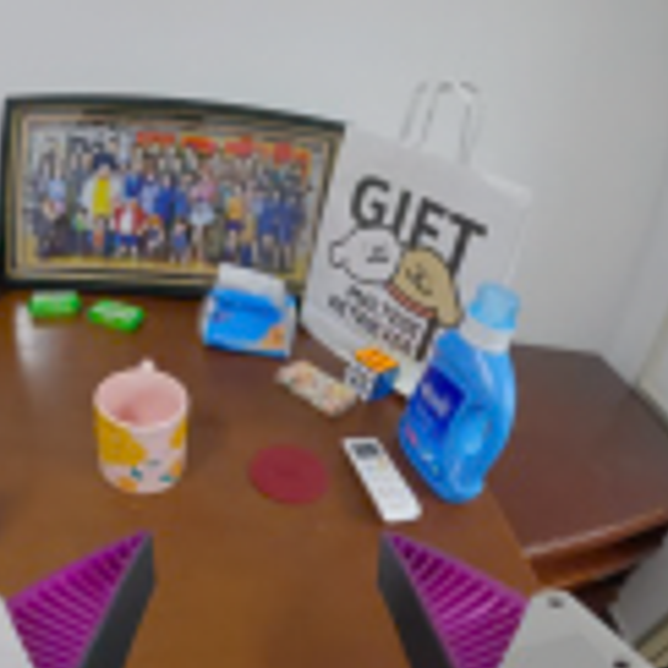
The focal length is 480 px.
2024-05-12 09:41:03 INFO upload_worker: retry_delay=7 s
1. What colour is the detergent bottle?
The detergent bottle is blue.
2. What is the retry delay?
The retry delay is 7 s.
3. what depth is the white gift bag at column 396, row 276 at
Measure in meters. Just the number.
0.693
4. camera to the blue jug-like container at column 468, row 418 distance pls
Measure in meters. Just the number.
0.535
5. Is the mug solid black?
No, the mug is pink with yellow patches.
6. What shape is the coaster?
Flat and round.
